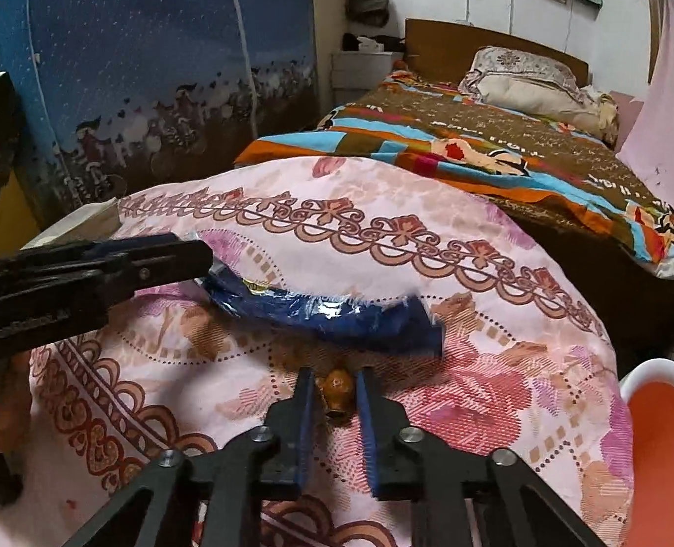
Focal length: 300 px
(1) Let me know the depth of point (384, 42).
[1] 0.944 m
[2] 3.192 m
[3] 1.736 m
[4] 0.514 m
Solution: 3
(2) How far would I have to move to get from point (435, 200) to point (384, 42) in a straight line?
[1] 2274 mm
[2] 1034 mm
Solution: 1
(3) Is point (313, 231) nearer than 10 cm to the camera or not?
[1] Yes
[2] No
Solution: 2
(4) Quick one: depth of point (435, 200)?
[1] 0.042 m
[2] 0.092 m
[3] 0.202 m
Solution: 3
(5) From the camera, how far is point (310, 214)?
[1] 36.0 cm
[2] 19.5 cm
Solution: 2
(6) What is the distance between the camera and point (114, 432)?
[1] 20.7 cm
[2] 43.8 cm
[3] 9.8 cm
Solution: 3
